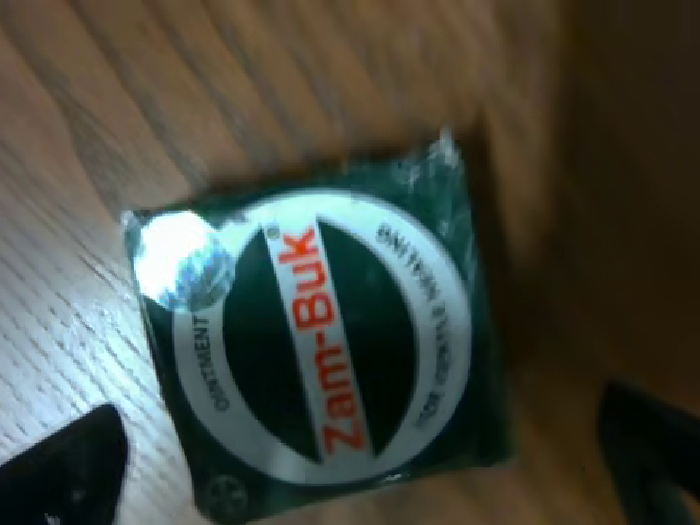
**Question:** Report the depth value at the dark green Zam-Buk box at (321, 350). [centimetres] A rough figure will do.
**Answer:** 9

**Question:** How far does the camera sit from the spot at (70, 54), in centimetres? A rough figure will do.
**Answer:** 10

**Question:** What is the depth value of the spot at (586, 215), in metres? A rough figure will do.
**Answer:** 0.11

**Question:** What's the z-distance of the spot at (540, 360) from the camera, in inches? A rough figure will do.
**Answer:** 5

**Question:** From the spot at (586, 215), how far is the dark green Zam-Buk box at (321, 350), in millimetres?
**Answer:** 72

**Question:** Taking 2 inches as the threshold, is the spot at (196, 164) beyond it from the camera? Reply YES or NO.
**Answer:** YES

